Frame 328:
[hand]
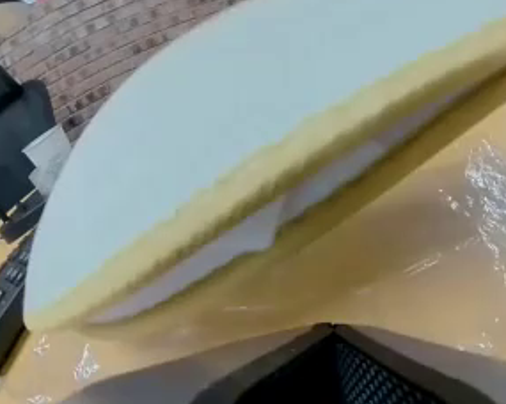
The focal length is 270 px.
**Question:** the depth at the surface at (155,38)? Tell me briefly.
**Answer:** Looks like 126 cm.

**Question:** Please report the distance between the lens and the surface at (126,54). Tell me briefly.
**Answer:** Roughly 125 cm.

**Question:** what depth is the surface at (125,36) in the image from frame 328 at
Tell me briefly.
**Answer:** 121 cm or so.

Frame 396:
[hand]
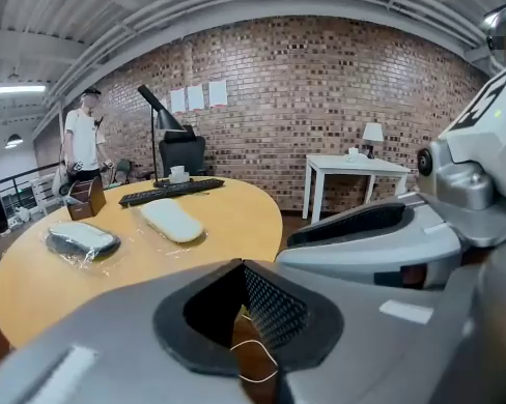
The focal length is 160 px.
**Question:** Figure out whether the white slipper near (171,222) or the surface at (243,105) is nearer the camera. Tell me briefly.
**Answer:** That would be the white slipper near (171,222).

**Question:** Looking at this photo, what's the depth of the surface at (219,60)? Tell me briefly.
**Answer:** About 135 cm from the camera.

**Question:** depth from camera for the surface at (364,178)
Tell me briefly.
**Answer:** Approximately 164 cm.

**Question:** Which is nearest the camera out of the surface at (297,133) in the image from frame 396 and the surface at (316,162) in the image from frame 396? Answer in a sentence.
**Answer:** The closer one is the surface at (316,162) in the image from frame 396.

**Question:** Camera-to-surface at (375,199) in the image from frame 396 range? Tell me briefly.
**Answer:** I'd say 170 cm.

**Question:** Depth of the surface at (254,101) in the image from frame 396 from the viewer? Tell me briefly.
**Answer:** It's about 150 cm away.

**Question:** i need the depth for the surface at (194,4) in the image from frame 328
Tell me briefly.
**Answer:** About 123 cm from the camera.

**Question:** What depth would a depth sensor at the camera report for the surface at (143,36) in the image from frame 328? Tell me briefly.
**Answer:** Maybe 124 cm.

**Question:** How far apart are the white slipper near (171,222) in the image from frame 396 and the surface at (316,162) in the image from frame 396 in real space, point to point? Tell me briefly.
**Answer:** Around 128 cm, point to point.

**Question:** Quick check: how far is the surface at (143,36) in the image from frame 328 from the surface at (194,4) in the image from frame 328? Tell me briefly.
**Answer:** Estimated: 31 cm.

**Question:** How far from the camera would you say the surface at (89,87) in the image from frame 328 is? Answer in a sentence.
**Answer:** The camera is 127 cm from the surface at (89,87) in the image from frame 328.

